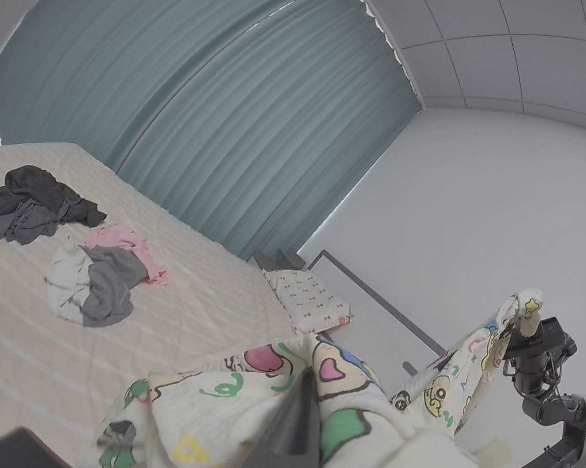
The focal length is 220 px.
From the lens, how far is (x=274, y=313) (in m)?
1.15

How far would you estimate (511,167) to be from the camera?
1037mm

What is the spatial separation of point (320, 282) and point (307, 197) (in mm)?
803

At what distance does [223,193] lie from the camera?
1.69 meters

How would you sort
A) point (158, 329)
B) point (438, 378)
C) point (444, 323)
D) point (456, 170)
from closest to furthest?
point (438, 378) < point (158, 329) < point (444, 323) < point (456, 170)

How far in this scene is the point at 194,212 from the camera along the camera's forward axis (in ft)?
5.39

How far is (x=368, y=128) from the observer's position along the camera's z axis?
6.455ft

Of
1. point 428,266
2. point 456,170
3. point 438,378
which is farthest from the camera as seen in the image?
point 456,170

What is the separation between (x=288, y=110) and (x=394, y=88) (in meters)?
1.23

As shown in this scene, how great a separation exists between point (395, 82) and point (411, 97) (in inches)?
11.18

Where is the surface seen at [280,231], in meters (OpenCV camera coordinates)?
(-0.116, -0.028, 2.026)

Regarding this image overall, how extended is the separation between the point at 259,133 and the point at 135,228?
115.0cm

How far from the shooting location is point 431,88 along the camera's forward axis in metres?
1.81

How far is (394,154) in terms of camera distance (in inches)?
79.08

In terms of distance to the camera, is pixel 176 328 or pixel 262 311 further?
pixel 262 311

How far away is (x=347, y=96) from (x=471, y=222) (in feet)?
4.90

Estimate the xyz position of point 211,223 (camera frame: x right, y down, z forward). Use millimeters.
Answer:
(-652, -93, 1731)

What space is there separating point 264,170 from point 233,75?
2.483 ft

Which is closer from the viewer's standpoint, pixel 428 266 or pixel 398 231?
pixel 428 266

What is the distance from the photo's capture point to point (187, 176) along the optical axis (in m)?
1.53

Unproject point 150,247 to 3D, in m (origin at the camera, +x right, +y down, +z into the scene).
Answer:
(-0.601, 0.044, 0.847)

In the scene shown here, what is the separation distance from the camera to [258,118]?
62.25 inches

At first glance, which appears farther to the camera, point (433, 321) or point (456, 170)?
point (456, 170)
